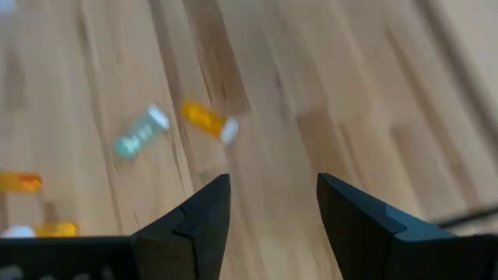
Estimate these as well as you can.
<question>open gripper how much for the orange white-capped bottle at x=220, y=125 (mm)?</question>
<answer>Around 23 mm</answer>
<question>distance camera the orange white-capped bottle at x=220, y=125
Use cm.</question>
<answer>Around 28.4 cm</answer>
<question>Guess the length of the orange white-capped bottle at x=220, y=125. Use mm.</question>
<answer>Around 69 mm</answer>
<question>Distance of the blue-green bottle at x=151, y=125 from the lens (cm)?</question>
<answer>Around 28.5 cm</answer>
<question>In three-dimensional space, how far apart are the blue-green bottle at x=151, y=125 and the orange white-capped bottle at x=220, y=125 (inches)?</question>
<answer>Around 3.1 in</answer>
